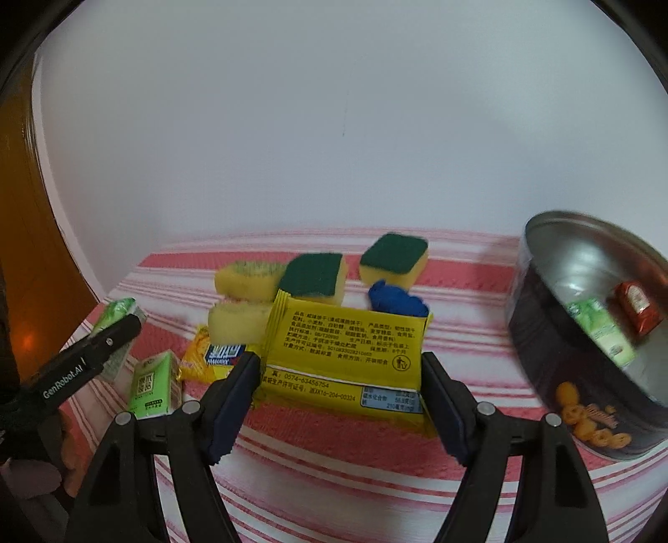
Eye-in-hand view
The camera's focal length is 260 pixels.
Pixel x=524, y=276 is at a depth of 5.9 inches.
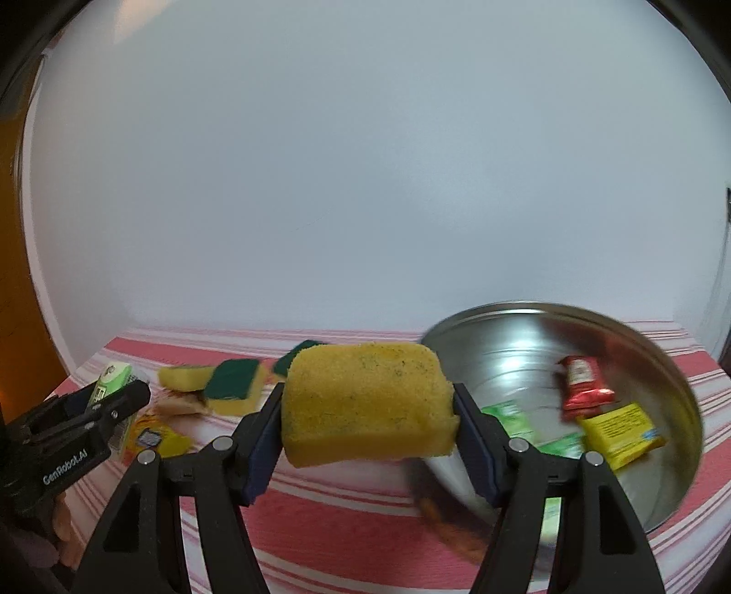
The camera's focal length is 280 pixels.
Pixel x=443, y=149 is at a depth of 11.1 inches.
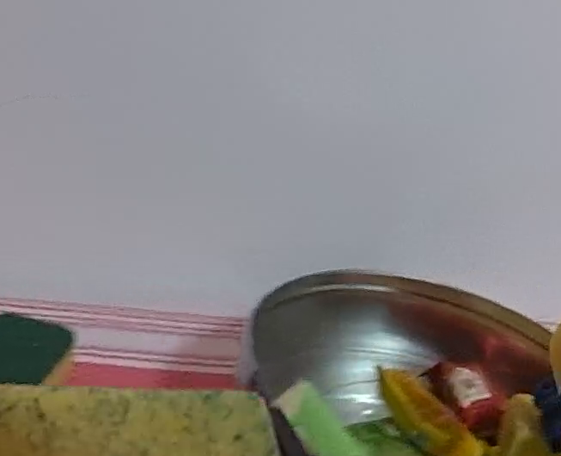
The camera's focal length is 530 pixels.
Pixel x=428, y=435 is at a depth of 10.5 inches.
